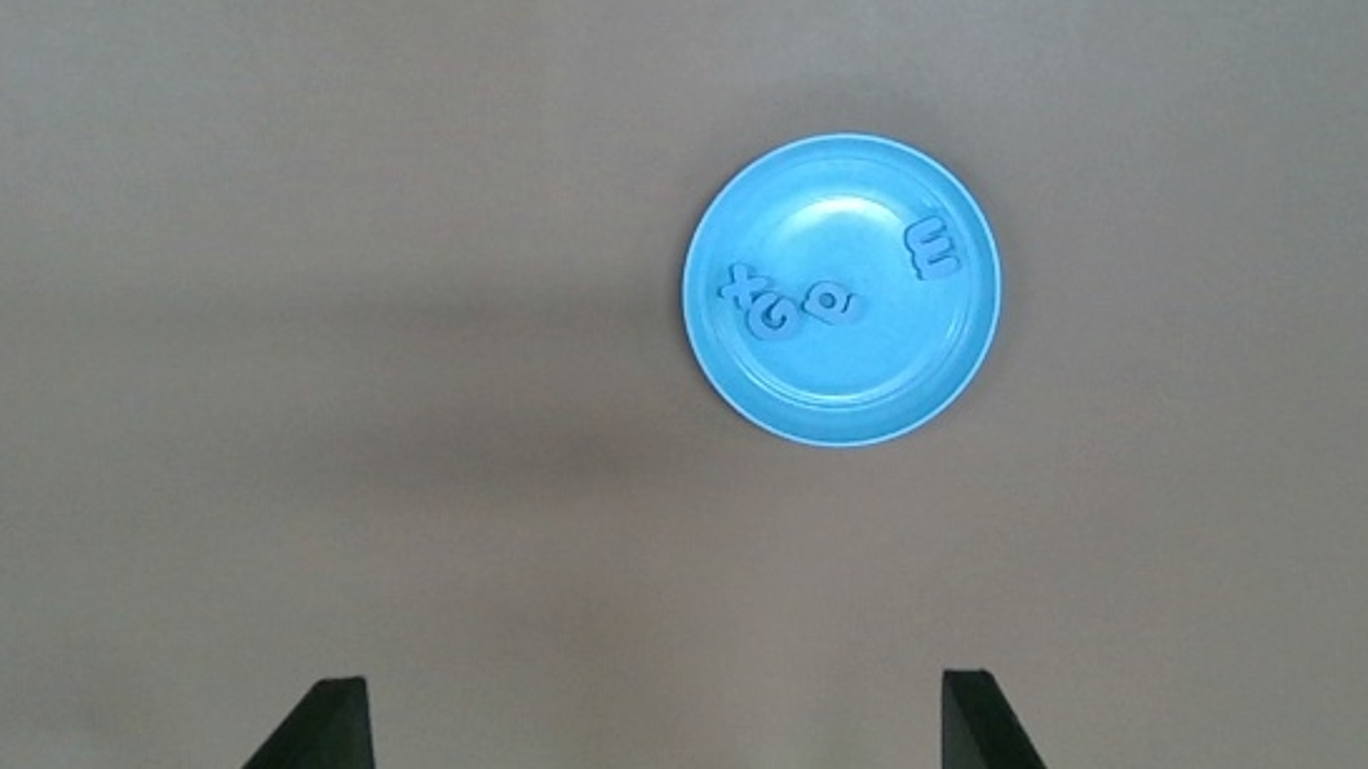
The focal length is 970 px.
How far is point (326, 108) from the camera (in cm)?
61.2
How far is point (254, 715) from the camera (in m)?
0.706
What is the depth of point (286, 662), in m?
0.695
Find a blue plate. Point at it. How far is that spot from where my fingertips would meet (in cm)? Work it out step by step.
Where the fingertips would meet: at (655, 690), depth: about 16.4 cm
Blue plate: at (845, 281), depth: about 62.1 cm
Ahead = object depth - fingertip depth = 62.1 - 16.4 = 45.7 cm
Right of the fingertips: about 9.1 cm
Down from the fingertips: about -9.5 cm
Distance = sqrt(ahead^2 + right^2 + down^2) = sqrt(45.7^2 + 9.1^2 + (-9.5)^2) = 47.6 cm
